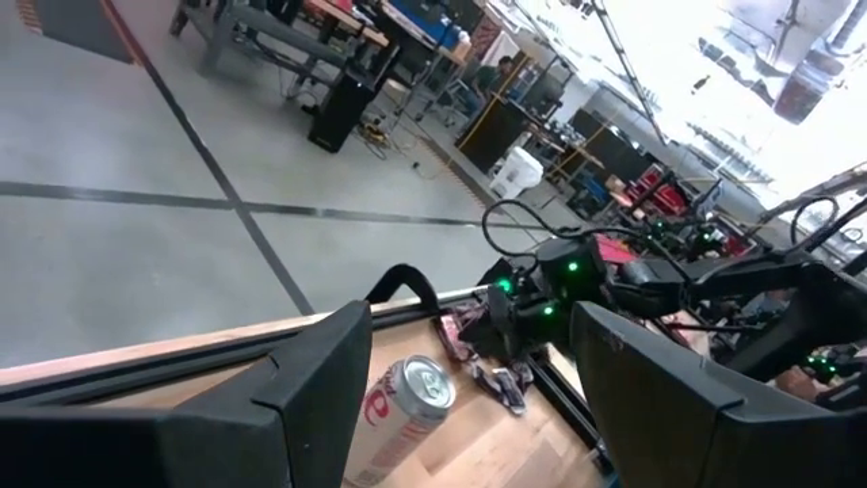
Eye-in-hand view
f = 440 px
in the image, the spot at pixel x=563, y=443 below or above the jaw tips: Below.
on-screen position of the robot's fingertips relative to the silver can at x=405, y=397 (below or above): Above.
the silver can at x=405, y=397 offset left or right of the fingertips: 3.6 centimeters to the left.
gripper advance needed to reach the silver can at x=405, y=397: 19.6 centimeters.
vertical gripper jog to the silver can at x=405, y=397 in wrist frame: 18.0 centimeters down.
